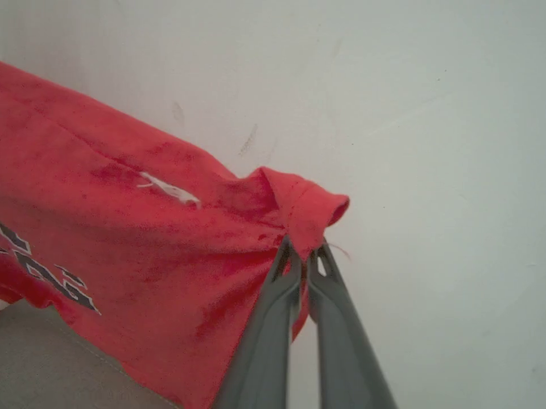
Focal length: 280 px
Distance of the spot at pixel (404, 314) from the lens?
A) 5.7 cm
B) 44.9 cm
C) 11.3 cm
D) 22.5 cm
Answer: D
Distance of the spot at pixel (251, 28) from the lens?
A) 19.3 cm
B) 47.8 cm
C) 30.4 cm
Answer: A
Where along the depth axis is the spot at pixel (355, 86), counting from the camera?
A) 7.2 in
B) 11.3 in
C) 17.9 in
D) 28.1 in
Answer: A
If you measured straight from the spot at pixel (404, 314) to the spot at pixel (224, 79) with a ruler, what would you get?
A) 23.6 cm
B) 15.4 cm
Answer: A
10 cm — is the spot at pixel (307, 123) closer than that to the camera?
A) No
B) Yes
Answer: A
